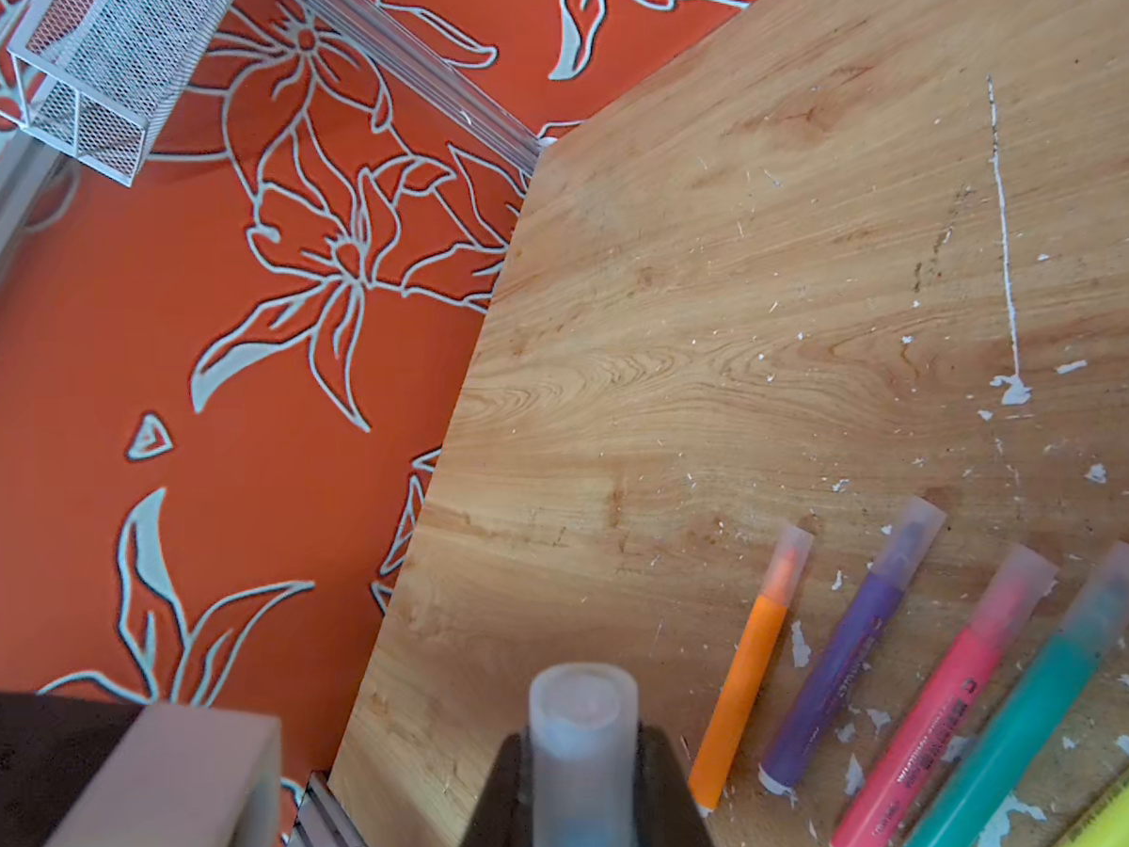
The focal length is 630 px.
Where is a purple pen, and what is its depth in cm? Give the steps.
Pixel: (822, 698)
Opposite edges: (770, 791), (932, 505)
Apparent size = sqrt((932 - 770)^2 + (791 - 505)^2) = 329 px
Actual size ≈ 13.3 cm
Distance = focal length * actual size / apparent size = 630 * 13.3 / 329 = 25.5 cm
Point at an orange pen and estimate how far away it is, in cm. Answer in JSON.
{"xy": [734, 707], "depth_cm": 30.1}
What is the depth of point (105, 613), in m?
0.558
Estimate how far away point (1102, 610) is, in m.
0.208
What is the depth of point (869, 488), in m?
0.300
